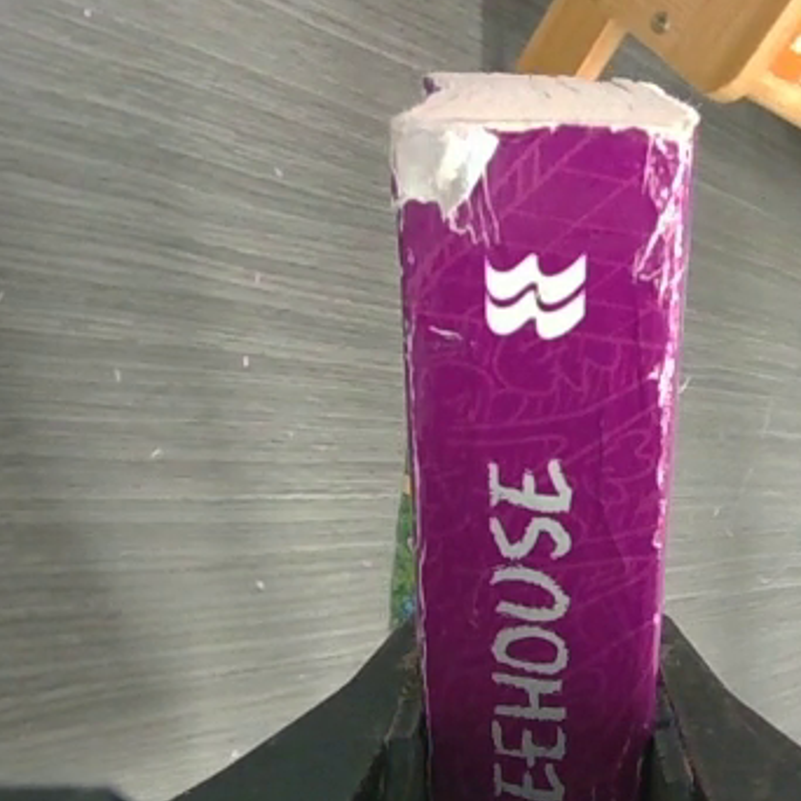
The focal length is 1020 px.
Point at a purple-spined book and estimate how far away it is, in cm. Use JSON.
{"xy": [542, 162], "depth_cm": 7.5}
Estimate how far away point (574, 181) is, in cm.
7.6
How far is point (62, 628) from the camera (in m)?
0.27
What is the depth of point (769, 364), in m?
0.59
